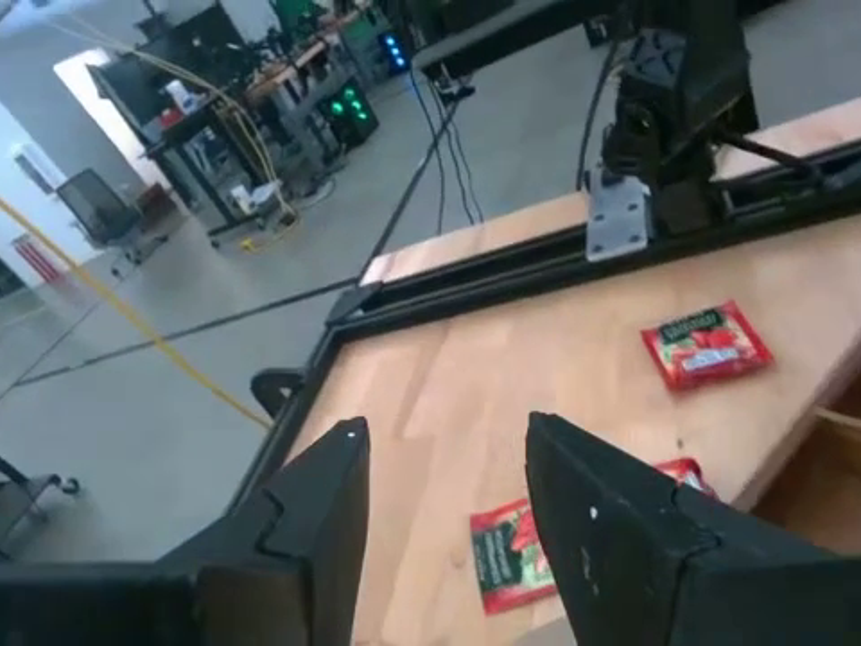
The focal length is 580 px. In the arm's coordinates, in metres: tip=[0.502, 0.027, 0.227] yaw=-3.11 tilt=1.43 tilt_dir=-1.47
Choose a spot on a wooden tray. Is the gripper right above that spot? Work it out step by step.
Wooden tray: pixel (860, 492)
Going straight down, the gripper lands: below the image
Gap right in the image ≈ 0.132 m
Gap up in the image ≈ 0.119 m
Image right, in the arm's axes = (cos(yaw), sin(yaw)) = (cos(-3.11), sin(-3.11)) = (-1.000, -0.032)
Image up, in the arm's axes = (-sin(yaw), cos(yaw)) = (0.032, -1.000)
Move = gap right × image right + gap up × image up = 0.132 × (-1.000, -0.032) + 0.119 × (0.032, -1.000) = (-0.128, -0.123) m
New position = tip + move = (0.502, 0.027) + (-0.128, -0.123) = (0.374, -0.096) m
Length of the move = √((-0.128)² + (-0.123)²) = 0.178 m
Lined up (within 0.02 m)? 0.178 ≥ 0.02, so no
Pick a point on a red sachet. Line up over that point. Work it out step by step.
Red sachet: pixel (704, 347)
Going straight down, the gripper lands: below the image
Gap right in the image ≈ 0.119 m
Gap up in the image ≈ 0.245 m
Image right, in the arm's axes = (cos(yaw), sin(yaw)) = (cos(-3.11), sin(-3.11)) = (-1.000, -0.032)
Image up, in the arm's axes = (-sin(yaw), cos(yaw)) = (0.032, -1.000)
Move = gap right × image right + gap up × image up = 0.119 × (-1.000, -0.032) + 0.245 × (0.032, -1.000) = (-0.111, -0.249) m
New position = tip + move = (0.502, 0.027) + (-0.111, -0.249) = (0.391, -0.222) m
Length of the move = √((-0.111)² + (-0.249)²) = 0.273 m
Lined up to begin with (within 0.02 m)? 0.273 ≥ 0.02, so no
